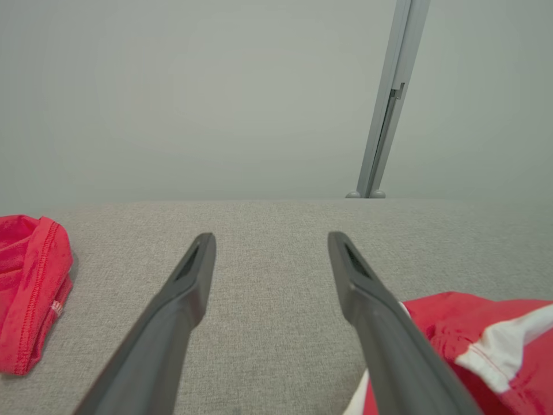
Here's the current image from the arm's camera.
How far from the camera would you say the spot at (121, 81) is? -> That's 569 mm.
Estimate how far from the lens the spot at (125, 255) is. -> Depth: 285 mm.
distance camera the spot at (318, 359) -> Approximately 190 mm.
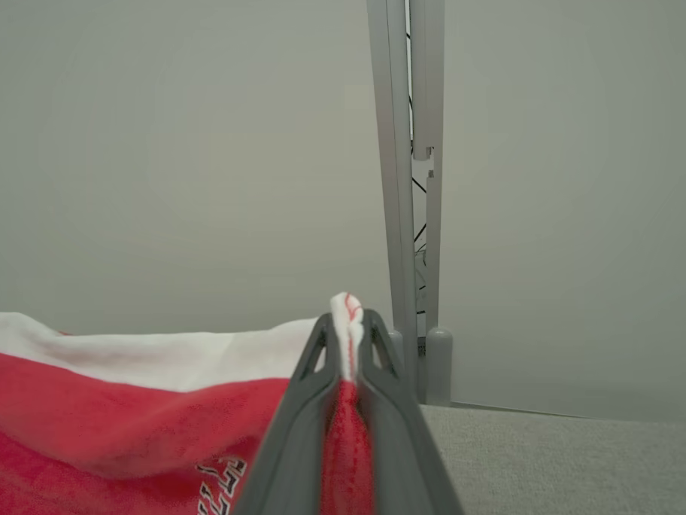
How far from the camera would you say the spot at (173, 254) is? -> That's 610 mm.
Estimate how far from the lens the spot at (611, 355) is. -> Depth: 476 mm.
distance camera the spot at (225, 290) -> Approximately 614 mm.
